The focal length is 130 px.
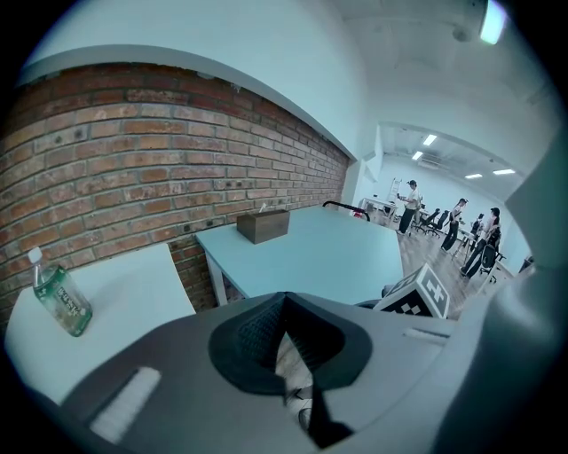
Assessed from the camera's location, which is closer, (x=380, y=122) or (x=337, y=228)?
(x=337, y=228)

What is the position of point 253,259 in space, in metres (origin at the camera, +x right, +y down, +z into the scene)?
(-0.095, 0.111, 0.432)

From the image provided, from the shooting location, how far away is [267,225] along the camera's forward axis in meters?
0.52

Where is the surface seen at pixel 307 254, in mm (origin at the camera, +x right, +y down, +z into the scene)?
(98, 107, 499)

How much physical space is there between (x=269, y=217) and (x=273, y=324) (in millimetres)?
444

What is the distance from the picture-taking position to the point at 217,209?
1.934 ft

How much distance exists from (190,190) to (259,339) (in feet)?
1.88

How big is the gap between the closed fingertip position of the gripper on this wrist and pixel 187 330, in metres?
0.08

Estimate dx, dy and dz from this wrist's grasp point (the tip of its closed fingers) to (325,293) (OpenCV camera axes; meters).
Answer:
(0.109, 0.129, 0.220)

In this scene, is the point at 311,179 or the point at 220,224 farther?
the point at 311,179

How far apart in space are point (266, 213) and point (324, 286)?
35.0 cm

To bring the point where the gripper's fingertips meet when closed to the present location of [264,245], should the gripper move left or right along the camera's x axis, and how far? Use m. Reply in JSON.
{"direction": "left", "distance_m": 0.075}

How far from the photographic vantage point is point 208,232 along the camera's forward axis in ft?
1.81

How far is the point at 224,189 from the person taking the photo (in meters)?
0.58

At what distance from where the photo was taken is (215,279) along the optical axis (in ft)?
2.02

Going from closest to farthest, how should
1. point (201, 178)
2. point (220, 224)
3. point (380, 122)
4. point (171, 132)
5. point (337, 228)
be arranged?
point (171, 132), point (201, 178), point (220, 224), point (337, 228), point (380, 122)

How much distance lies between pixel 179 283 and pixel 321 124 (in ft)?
3.59

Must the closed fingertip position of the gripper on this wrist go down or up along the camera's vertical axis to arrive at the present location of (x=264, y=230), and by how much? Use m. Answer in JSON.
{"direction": "up", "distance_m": 0.034}

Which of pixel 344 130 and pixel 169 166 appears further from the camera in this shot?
pixel 344 130

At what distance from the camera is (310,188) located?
3.814 feet

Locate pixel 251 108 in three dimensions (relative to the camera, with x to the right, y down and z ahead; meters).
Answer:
(-0.146, -0.568, 0.513)

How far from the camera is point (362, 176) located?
6.203 ft

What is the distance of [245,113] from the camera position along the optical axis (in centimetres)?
50.4

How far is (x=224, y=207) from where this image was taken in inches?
24.12

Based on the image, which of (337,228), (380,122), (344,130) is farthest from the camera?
(380,122)

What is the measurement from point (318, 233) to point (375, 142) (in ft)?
6.03

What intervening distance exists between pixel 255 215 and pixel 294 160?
1.926 ft
